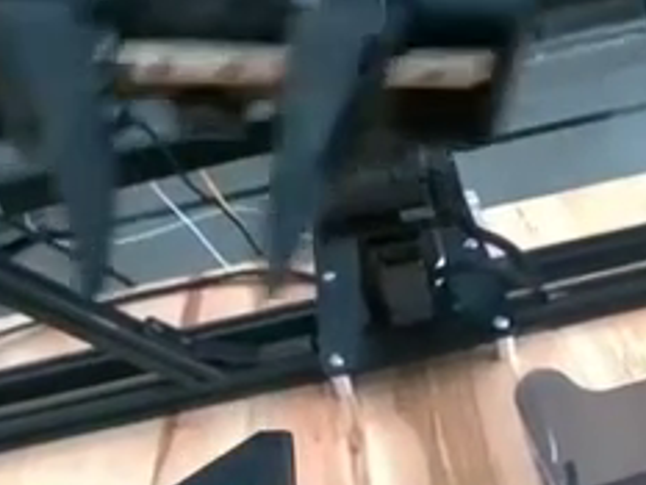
[INFO] point x=140, y=311 depth: 0.710m
[INFO] point x=292, y=18 depth: 0.263m
[INFO] point x=309, y=103 depth: 0.247m
[INFO] point x=225, y=164 depth: 0.911m
[INFO] point x=569, y=29 depth: 3.371m
[INFO] point x=212, y=397 depth: 0.580m
[INFO] point x=6, y=250 depth (from camera): 0.563m
